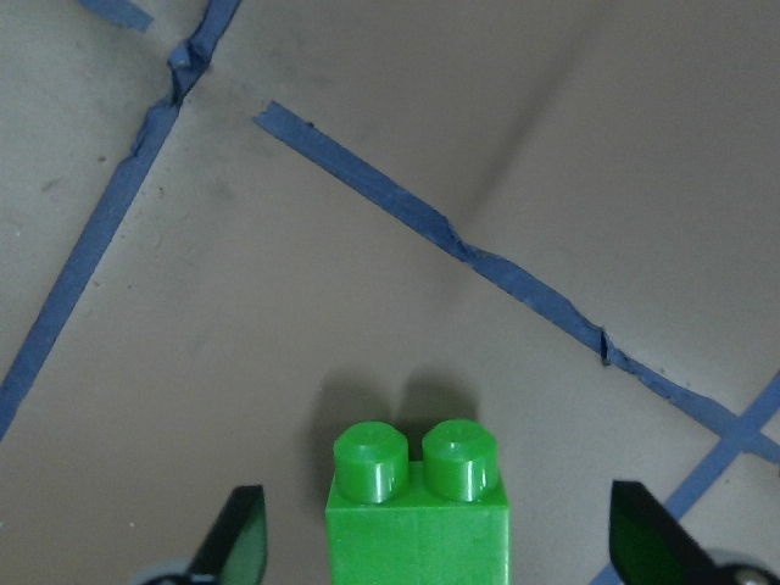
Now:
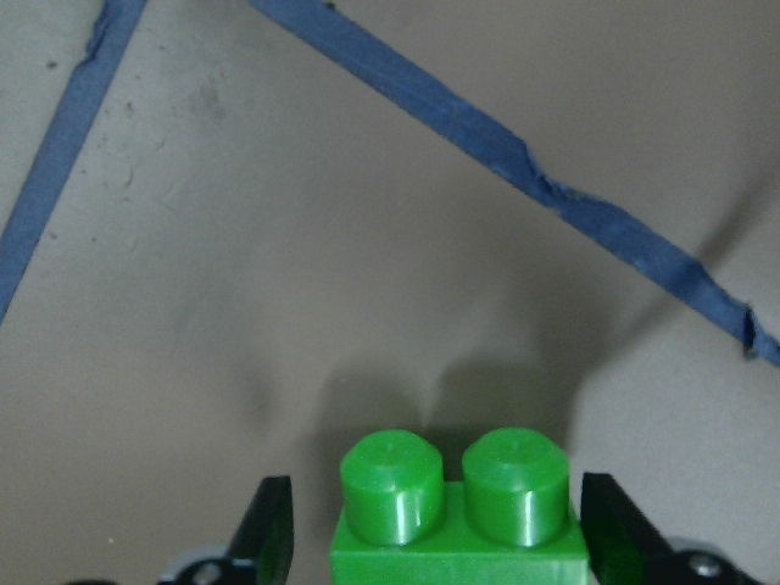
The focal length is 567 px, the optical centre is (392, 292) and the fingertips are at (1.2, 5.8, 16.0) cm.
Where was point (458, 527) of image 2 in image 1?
[418, 490]
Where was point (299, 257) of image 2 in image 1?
[288, 298]
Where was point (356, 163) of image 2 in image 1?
[330, 232]
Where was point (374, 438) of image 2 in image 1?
[358, 426]
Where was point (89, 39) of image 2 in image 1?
[133, 142]
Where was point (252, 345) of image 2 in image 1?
[253, 363]
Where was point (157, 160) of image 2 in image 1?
[181, 228]
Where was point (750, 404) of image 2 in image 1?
[608, 398]
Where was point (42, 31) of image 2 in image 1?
[95, 136]
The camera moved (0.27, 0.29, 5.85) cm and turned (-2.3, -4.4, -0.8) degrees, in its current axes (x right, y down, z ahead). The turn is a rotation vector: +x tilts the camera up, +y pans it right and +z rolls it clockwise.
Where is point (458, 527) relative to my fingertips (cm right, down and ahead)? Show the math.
In image 1: (418, 490)
Lens distortion: small
With the camera's turn undone = (418, 490) rotated by (2.3, 4.4, 0.8) degrees = (459, 467)
Parallax in y = 467 - 527 = -60 px
Pixels from centre = 467 - 292 = 175 px
Depth = (focal length * move down - pixels from centre * move ahead) / parallax = (567 * 0.29 - 175 * 5.85) / (-60) = (164.43 - 1023.75) / (-60) = -859.32 / (-60) = 14.3 cm
Right of the camera = (x - centre x) * depth / focal length = (458 - 392) * 14.3 / 567 = 1.7 cm
Down from the camera = (y - centre y) * depth / focal length = (527 - 292) * 14.3 / 567 = 5.9 cm
Offset = (right, down, depth) - fingertips = (1.7, 5.9, 14.3) - (1.2, 5.8, 16.0) = (0.5, 0.1, -1.7) cm
Is that point where the fingertips would close? yes
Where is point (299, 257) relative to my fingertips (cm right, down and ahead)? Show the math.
In image 1: (288, 298)
Lens distortion: small
With the camera's turn undone = (288, 298) rotated by (2.3, 4.4, 0.8) degrees = (333, 274)
Parallax in x = 333 - 299 = 34 px
Pixels from centre = 333 - 392 = -59 px
Depth = (focal length * move right - pixels from centre * move ahead) / parallax = (567 * 0.27 - (-59) * 5.85) / 34 = (153.09 - (-345.15)) / 34 = 498.24 / 34 = 14.7 cm
Right of the camera = (x - centre x) * depth / focal length = (299 - 392) * 14.7 / 567 = -2.4 cm
Down from the camera = (y - centre y) * depth / focal length = (257 - 292) * 14.7 / 567 = -0.9 cm
Offset = (right, down, depth) - fingertips = (-2.4, -0.9, 14.7) - (1.2, 5.8, 16.0) = (-3.6, -6.7, -1.3) cm
Is that point where the fingertips would close? no
